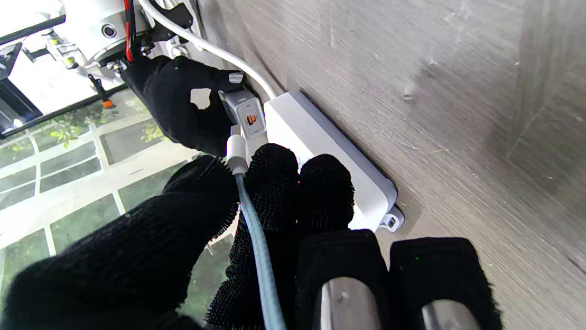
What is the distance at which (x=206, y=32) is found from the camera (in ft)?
1.184

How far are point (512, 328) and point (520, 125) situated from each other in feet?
0.342

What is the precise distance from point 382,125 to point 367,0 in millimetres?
56

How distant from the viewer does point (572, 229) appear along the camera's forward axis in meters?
0.085

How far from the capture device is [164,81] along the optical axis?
303 mm

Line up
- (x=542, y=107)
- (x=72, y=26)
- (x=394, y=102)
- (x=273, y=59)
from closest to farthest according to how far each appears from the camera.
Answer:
(x=542, y=107) < (x=394, y=102) < (x=273, y=59) < (x=72, y=26)

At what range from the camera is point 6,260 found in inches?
28.68

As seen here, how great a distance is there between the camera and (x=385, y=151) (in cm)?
15.2

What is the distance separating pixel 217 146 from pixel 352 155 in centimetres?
21.0

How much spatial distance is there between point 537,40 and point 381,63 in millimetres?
59

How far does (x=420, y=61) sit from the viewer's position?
0.107m

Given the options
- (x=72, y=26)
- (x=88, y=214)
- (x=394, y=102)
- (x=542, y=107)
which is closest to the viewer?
(x=542, y=107)

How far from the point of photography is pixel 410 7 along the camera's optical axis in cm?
10.0

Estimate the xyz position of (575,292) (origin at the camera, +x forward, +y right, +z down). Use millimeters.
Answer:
(93, 97, 44)

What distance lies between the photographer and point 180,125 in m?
0.327

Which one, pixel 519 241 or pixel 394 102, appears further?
pixel 394 102

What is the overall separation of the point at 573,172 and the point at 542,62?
0.033 m

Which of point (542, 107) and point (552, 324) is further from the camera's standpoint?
point (552, 324)

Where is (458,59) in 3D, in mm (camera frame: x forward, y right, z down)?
(93, 54, -35)

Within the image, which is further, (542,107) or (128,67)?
(128,67)

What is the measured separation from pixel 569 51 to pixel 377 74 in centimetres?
7.0

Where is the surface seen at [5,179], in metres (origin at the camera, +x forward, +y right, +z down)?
(0.880, -0.864, 0.042)

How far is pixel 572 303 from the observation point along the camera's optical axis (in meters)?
0.096
